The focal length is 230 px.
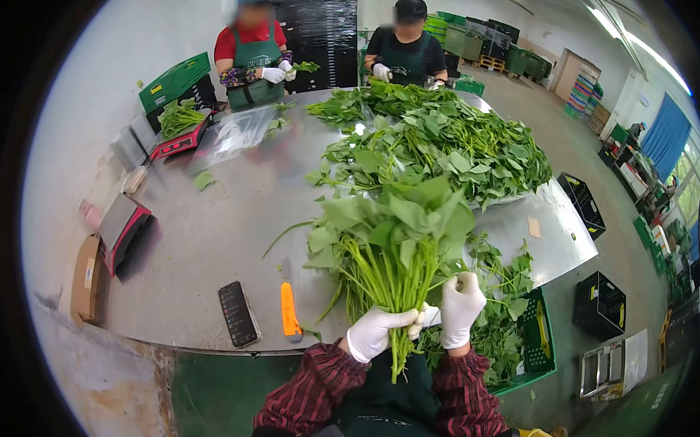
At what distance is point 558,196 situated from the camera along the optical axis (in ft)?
2.262

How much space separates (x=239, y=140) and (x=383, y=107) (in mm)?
664

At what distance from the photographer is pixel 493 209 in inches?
26.22

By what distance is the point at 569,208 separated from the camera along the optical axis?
65.5 centimetres

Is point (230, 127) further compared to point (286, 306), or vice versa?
point (230, 127)

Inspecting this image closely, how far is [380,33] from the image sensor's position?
1.010 metres

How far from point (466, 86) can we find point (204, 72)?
3.321 m

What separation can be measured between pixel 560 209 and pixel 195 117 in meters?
1.795

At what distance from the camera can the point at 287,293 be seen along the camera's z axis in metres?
0.500

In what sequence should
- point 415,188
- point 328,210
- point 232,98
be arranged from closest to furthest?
point 415,188 → point 328,210 → point 232,98

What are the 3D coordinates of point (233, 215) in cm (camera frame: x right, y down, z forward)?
(-38.1, -1.3, 67.3)

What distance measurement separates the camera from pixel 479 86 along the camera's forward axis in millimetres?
2484

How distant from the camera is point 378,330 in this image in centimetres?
29.0

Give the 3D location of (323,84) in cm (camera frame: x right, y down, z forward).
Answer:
(-34.8, -160.0, 238.0)

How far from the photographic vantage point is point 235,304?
0.484m

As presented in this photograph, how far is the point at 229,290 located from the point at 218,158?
0.632 m

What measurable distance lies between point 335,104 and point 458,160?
663 millimetres

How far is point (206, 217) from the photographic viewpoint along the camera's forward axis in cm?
68.1

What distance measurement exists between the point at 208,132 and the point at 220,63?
416 mm

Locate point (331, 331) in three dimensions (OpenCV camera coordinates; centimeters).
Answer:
(-4.6, 25.1, 46.4)

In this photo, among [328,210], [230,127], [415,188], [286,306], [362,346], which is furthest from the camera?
[230,127]

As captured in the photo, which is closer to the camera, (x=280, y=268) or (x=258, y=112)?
(x=280, y=268)

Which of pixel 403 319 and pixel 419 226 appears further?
pixel 403 319
